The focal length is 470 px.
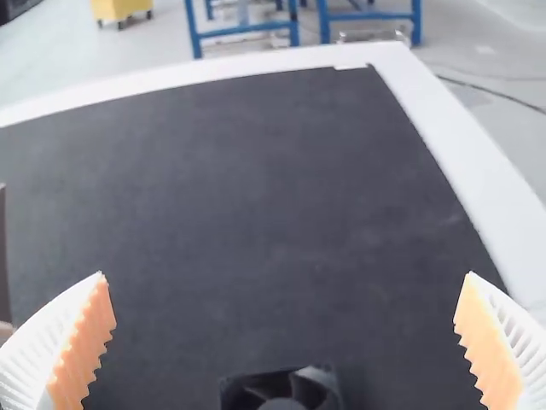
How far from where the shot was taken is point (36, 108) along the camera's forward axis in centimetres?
97.1

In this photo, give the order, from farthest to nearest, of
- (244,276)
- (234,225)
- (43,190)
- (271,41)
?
(271,41)
(43,190)
(234,225)
(244,276)

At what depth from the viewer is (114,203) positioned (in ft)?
2.006

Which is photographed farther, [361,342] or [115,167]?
[115,167]

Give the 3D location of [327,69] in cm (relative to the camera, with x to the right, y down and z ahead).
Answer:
(9.6, -29.3, 90.7)

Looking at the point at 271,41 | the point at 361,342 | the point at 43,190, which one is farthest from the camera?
the point at 271,41

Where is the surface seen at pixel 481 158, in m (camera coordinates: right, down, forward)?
(0.289, -0.081, 0.613)

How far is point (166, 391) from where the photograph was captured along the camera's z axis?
14.90 inches

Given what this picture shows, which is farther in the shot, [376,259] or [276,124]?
[276,124]

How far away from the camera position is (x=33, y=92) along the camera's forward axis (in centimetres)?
330.1

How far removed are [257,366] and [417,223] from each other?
0.249 metres

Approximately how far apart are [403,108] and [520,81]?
8.027 ft

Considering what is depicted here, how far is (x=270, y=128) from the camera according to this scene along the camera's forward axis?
727 mm

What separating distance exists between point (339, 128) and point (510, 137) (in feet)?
5.752

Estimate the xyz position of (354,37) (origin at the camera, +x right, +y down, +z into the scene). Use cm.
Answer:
(57.7, -137.1, 335.6)

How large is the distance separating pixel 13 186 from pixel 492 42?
3680mm

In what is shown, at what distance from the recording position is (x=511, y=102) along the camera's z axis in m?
2.382

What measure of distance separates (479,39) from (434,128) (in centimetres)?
326.0

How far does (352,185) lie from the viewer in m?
0.589

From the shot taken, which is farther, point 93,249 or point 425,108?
point 425,108

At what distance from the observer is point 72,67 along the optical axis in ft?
11.919

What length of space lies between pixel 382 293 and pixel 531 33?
4.292 metres

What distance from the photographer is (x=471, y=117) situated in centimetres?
71.3
